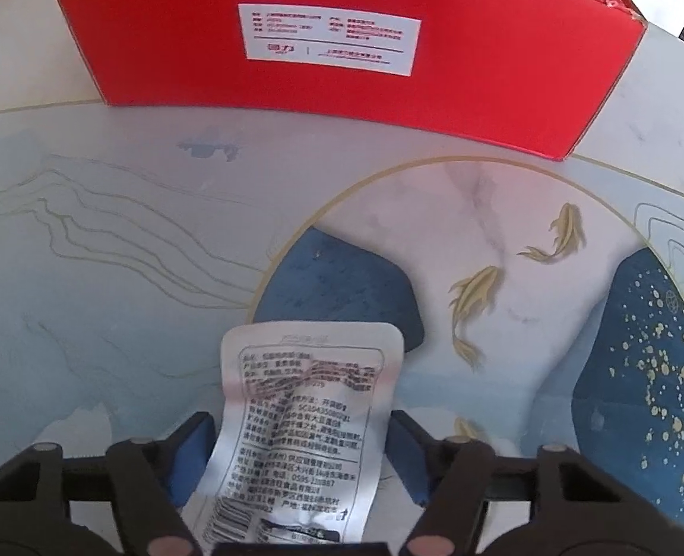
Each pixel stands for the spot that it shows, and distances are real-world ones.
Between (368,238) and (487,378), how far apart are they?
71mm

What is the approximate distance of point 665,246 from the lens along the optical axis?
0.607 feet

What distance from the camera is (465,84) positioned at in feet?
0.563

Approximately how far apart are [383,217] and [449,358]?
0.202 feet

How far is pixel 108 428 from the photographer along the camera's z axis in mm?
145

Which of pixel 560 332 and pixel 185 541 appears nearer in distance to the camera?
pixel 185 541

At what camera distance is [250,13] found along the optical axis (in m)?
0.148

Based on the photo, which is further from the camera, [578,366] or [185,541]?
[578,366]

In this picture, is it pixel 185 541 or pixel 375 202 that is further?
pixel 375 202

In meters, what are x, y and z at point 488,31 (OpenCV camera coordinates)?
(0.057, -0.096, 0.146)

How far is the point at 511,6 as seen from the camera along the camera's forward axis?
0.133 m

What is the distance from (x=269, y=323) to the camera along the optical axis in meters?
0.157

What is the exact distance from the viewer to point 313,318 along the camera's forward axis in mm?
159

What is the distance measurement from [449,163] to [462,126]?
2.1 centimetres

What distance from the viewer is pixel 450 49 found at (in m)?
0.157

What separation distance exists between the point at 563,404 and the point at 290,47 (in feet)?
0.595

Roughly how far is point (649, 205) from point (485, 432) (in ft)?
0.513

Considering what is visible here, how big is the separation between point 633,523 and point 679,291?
0.179 meters

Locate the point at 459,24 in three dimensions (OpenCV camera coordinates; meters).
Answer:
(0.046, -0.098, 0.145)

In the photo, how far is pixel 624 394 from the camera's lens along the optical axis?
16.0 centimetres

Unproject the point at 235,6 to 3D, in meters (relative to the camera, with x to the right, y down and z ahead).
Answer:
(-0.039, -0.106, 0.145)
